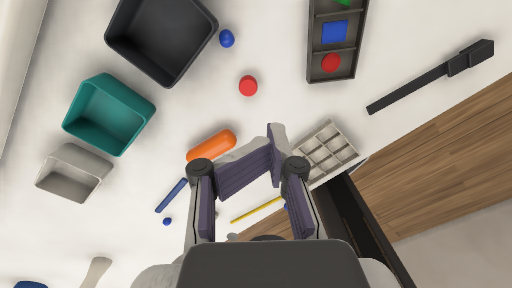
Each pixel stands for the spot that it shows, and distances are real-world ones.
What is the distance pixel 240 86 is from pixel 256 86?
25mm

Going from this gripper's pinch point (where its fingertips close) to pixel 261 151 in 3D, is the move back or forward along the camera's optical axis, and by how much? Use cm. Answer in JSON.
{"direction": "back", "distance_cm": 2.0}

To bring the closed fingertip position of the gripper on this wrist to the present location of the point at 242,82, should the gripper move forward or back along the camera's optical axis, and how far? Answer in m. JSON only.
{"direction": "forward", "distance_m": 0.148}

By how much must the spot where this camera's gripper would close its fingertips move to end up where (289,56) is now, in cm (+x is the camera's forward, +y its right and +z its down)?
(14.5, 5.1, -13.4)

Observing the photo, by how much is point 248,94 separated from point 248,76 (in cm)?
2.7

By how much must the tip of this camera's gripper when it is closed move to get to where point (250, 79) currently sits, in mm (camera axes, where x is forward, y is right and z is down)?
(146, -8, -100)

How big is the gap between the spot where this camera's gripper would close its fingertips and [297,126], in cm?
23.4

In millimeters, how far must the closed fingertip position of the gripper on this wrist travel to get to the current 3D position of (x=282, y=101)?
207

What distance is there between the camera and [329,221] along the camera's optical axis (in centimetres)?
78.6

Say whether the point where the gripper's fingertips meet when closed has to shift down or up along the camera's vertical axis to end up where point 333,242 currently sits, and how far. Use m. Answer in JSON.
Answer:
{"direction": "down", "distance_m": 0.016}

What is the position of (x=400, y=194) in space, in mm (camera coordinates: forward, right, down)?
(1720, 1329, 464)

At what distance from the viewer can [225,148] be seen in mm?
337

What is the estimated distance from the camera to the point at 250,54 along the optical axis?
0.278 metres

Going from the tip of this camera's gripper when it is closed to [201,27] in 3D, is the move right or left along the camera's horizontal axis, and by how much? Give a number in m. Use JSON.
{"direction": "left", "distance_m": 0.074}

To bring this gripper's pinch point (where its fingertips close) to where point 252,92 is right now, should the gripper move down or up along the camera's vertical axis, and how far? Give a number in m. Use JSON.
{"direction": "up", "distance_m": 0.083}

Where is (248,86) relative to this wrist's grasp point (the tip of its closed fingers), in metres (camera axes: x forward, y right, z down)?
(0.152, -0.011, -0.091)

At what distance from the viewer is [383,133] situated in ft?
1.210

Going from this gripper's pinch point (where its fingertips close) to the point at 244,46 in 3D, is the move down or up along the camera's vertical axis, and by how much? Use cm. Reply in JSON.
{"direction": "up", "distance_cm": 14.4}

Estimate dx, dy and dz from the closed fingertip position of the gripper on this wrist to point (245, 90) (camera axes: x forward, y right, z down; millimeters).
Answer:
(155, -16, -86)
